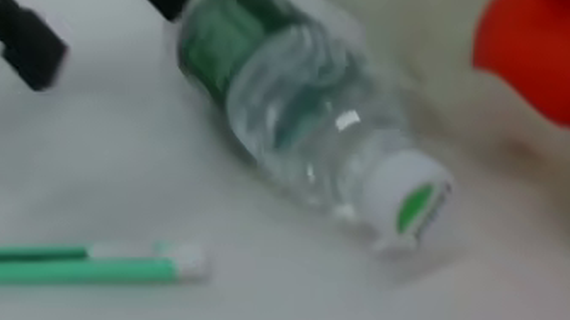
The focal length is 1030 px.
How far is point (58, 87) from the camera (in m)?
0.54
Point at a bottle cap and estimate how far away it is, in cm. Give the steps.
Location: (409, 188)
Endpoints: (376, 230), (433, 160)
Apparent span = sqrt((433 - 376)^2 + (230 - 160)^2) = 90 px
Physical span ≈ 3.2 cm
Depth = focal length * physical span / apparent span = 1030 * 3.2 / 90 = 36.6 cm
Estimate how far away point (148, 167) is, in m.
0.47
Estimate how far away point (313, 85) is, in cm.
40.4
